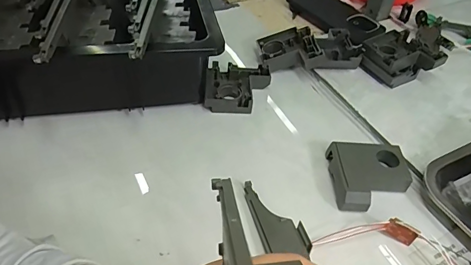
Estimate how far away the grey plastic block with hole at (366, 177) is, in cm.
38.7
